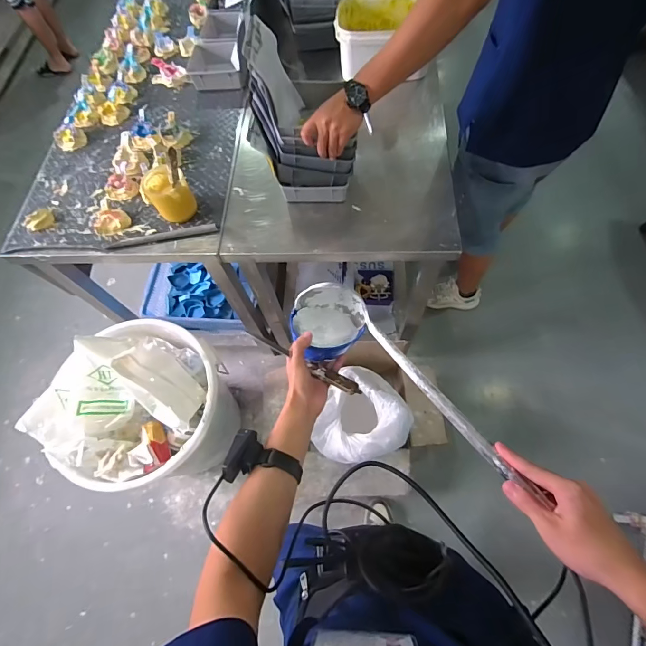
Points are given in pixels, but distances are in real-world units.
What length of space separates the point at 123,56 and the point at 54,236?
29.39 inches

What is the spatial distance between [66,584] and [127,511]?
0.292m

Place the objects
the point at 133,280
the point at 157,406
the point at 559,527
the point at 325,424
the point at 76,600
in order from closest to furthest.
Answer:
the point at 559,527
the point at 157,406
the point at 325,424
the point at 76,600
the point at 133,280

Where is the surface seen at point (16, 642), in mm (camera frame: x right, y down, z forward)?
(-1057, 1103, 1268)

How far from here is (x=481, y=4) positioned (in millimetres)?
642

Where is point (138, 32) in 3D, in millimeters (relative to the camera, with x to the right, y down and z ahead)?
(-646, -1017, 1286)

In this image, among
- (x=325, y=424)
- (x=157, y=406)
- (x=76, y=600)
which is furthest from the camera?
(x=76, y=600)

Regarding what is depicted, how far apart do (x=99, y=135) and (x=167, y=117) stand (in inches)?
9.23

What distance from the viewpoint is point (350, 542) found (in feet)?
1.701

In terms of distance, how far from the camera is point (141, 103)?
1.176 meters

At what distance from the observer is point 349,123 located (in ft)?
2.426

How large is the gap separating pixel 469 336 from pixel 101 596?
1810 millimetres

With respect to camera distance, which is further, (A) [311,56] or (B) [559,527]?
(A) [311,56]

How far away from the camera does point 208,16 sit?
4.161 ft

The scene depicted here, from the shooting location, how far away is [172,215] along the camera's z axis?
0.933m

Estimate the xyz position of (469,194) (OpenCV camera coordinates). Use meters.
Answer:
(0.460, -0.405, 1.158)

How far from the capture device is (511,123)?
0.899 meters

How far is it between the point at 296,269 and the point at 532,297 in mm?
1098

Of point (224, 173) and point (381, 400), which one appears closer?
point (224, 173)

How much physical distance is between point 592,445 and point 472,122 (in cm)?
135.6

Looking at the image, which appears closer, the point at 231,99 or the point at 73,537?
the point at 231,99

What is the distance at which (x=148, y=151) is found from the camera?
1.057 meters

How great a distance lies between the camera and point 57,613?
1.296 m
